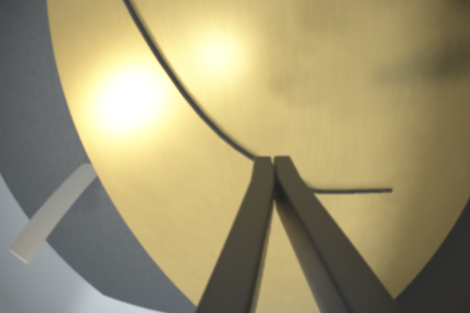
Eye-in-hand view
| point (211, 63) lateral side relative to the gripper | Left |
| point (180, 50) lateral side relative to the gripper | Left |
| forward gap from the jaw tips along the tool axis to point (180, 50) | 12.1 centimeters |
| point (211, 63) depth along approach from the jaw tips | 12.0 centimeters |
